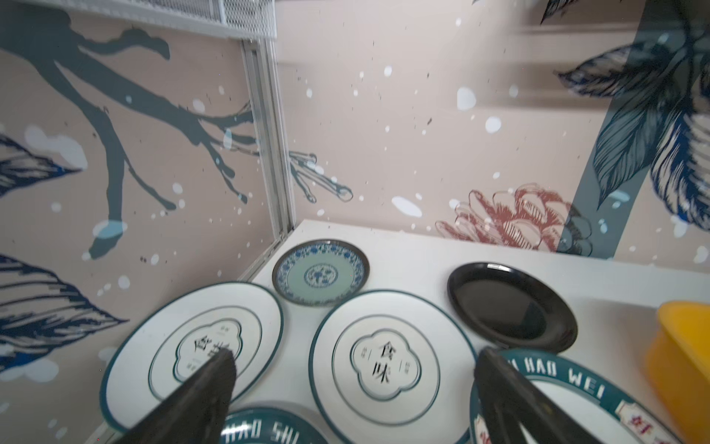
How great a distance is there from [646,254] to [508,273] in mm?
275

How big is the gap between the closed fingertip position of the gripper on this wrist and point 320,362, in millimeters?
211

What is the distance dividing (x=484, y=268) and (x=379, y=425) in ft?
0.86

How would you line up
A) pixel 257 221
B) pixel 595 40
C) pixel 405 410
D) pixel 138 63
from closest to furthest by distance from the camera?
1. pixel 405 410
2. pixel 138 63
3. pixel 595 40
4. pixel 257 221

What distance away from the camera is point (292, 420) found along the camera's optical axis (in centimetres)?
22.2

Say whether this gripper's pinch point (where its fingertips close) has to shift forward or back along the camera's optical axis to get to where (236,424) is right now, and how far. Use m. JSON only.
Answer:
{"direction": "forward", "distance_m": 0.126}

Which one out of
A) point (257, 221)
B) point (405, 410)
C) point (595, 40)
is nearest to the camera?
point (405, 410)

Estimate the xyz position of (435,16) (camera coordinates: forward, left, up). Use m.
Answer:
(0.374, -0.124, 0.282)

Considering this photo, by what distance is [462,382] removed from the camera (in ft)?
0.86

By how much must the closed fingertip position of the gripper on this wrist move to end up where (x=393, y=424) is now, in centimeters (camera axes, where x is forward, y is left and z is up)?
(13.7, -3.7, -13.1)

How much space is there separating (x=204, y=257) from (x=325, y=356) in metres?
0.25

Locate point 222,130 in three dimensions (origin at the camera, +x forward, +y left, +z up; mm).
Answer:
(397, 209, 128)

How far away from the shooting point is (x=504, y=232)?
0.48m

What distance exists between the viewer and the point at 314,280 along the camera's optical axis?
0.39 m

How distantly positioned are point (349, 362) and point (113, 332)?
26.7cm

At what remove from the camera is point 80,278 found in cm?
24.7

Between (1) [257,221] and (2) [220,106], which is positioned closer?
(2) [220,106]

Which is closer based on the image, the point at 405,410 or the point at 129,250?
the point at 405,410

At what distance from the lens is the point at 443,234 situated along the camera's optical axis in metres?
0.51

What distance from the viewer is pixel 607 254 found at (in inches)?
17.55

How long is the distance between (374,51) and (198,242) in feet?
1.31

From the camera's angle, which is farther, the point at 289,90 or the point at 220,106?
the point at 289,90

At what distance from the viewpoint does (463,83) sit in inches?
15.77

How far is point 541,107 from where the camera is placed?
38.9 centimetres

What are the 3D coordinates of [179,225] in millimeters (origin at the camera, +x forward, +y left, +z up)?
(343, 240, -11)

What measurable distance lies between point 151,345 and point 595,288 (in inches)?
24.03

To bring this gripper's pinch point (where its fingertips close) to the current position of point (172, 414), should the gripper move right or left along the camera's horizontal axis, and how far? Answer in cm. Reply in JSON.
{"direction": "left", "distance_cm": 4.7}
